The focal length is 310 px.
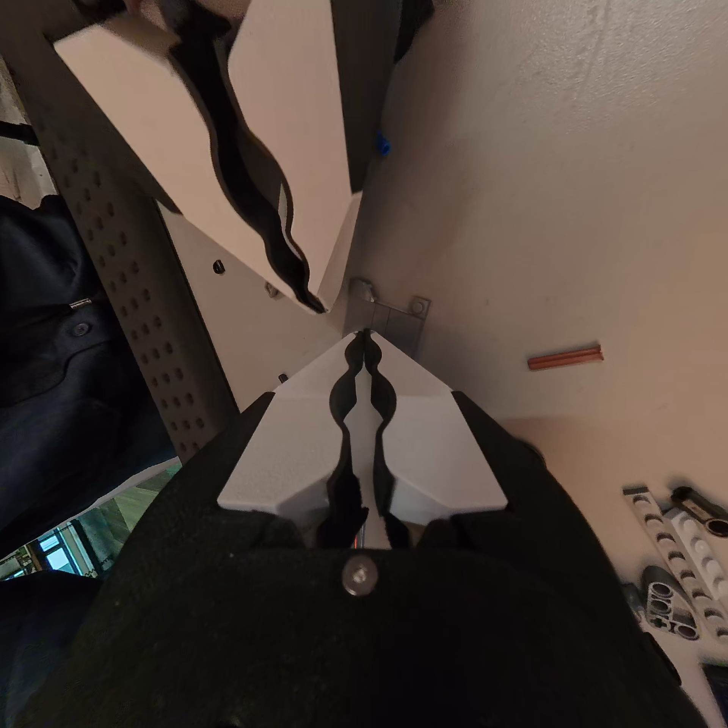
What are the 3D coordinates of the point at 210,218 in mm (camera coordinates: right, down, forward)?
(-50, -47, 99)

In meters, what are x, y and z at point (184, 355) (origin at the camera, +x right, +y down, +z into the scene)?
(-0.137, -0.006, 0.234)

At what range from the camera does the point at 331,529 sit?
19.8 centimetres

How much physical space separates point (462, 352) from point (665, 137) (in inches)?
3.51

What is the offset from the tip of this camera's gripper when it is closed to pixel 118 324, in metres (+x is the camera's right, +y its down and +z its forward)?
(-0.230, -0.022, 0.133)

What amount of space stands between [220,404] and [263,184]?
0.18 metres

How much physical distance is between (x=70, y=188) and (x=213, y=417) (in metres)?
0.21

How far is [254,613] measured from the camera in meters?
0.04

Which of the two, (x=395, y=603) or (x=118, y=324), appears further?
(x=118, y=324)

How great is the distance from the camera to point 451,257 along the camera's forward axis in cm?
12.9

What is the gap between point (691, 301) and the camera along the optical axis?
0.10 m

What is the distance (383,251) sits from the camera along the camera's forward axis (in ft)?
0.47

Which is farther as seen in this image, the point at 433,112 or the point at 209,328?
the point at 209,328

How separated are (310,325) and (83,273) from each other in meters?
0.26

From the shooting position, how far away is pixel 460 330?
13.6 cm

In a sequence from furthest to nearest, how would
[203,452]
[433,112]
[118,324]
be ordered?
[118,324]
[433,112]
[203,452]

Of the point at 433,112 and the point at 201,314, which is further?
the point at 201,314

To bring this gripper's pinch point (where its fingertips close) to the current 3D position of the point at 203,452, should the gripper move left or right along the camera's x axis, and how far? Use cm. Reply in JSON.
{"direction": "left", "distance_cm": 4.0}

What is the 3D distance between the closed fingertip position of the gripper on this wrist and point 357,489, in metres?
0.11

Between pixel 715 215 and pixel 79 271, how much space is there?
1.359 feet

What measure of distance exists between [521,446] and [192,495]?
0.08 m

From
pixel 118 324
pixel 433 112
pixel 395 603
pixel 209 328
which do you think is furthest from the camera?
pixel 118 324

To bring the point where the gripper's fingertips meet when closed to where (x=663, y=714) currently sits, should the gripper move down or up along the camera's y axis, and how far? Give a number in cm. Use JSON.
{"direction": "down", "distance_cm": 6.0}

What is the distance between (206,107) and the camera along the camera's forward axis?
0.07 meters

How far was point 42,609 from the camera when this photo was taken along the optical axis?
0.25m

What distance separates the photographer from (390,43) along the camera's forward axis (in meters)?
0.06

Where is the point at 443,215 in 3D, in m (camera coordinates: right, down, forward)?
(0.033, -0.061, 0.126)
